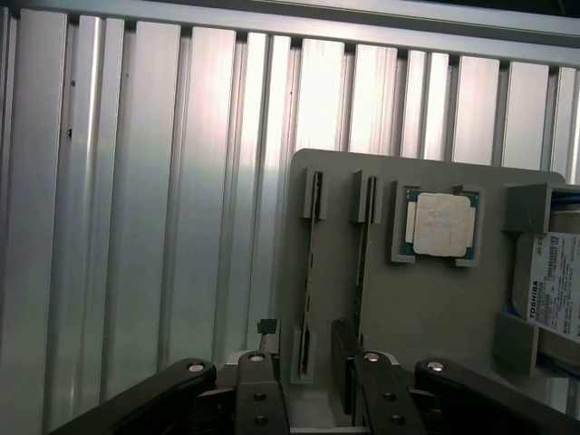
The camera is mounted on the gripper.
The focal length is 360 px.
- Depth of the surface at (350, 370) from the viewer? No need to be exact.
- 0.11 m
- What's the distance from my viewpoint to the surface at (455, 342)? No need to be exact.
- 0.26 m
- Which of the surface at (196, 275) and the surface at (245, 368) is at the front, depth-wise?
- The surface at (245, 368)
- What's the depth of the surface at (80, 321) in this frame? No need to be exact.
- 0.26 m
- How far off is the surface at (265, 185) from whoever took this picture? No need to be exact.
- 0.26 m
